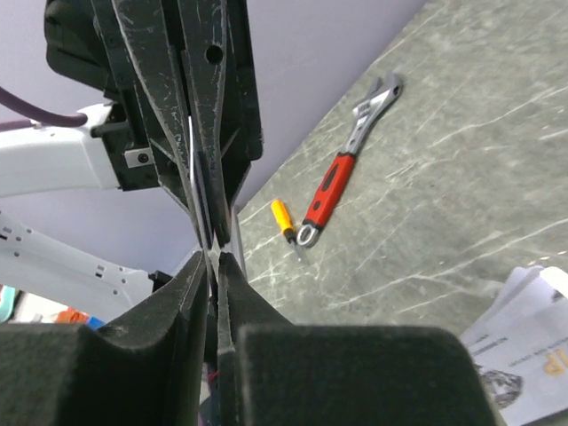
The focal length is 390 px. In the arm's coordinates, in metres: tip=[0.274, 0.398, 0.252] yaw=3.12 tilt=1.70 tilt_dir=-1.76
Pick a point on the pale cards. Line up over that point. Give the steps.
Pale cards: at (546, 356)
Where the gripper would land: (524, 425)
Error right in the picture ≈ 0.035 m
Error up in the picture ≈ 0.025 m
Picture right, in the arm's axes = (cos(yaw), sin(yaw)) = (cos(3.12), sin(3.12)) = (-1.000, 0.022)
Picture up, in the arm's axes = (-sin(yaw), cos(yaw)) = (-0.022, -1.000)
Move = error right × picture right + error up × picture up = 0.035 × (-1.000, 0.022) + 0.025 × (-0.022, -1.000) = (-0.036, -0.024) m
Goal = tip + move = (0.274, 0.398) + (-0.036, -0.024) = (0.238, 0.374) m
Distance to move = √((-0.036)² + (-0.024)²) = 0.043 m
Lined up already (within 0.02 m)? 0.043 ≥ 0.02, so no
